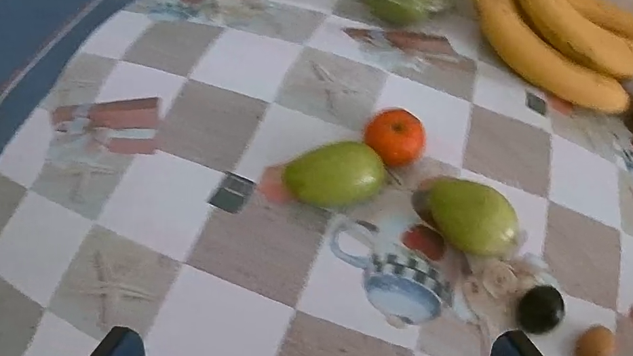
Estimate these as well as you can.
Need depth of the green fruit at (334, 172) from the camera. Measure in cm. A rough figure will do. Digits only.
22
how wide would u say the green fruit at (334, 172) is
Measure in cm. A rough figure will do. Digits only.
4
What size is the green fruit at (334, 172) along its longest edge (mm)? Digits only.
55
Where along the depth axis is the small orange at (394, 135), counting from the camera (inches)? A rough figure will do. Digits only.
9
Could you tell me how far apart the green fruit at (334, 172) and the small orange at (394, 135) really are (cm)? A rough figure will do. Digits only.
5
